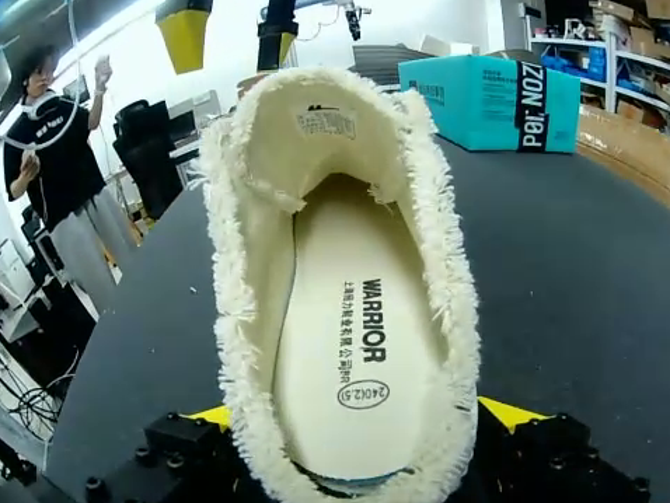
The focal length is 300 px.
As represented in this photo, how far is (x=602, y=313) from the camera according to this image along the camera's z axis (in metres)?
0.118

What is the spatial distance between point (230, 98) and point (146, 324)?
11.079ft

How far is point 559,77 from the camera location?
11.68 inches

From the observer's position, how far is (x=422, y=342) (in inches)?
3.50

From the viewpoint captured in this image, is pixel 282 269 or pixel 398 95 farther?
pixel 282 269

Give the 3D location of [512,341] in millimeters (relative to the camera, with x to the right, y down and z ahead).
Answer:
(87, 42, 121)

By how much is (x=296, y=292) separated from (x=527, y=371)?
0.111 meters

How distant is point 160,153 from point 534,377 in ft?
7.159

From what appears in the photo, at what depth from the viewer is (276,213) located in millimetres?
129

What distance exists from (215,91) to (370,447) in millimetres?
3524

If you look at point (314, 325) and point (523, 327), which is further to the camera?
point (523, 327)

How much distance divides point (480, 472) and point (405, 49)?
10.953 ft

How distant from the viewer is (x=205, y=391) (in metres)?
0.128

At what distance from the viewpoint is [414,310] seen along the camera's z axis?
0.101m

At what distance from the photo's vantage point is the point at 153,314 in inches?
7.40

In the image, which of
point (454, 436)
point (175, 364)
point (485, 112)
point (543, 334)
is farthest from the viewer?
point (485, 112)

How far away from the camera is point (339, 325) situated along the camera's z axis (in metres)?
0.104

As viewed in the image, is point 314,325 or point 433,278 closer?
point 433,278

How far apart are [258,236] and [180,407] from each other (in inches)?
3.92

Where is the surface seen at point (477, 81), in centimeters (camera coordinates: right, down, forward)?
(18.1, -23.6, 31.6)

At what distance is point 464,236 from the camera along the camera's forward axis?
20.1 centimetres

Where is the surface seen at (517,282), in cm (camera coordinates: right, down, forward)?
(11.1, 1.6, 15.4)

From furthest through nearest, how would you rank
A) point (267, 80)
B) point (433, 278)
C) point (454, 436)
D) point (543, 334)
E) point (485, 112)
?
1. point (485, 112)
2. point (543, 334)
3. point (267, 80)
4. point (433, 278)
5. point (454, 436)
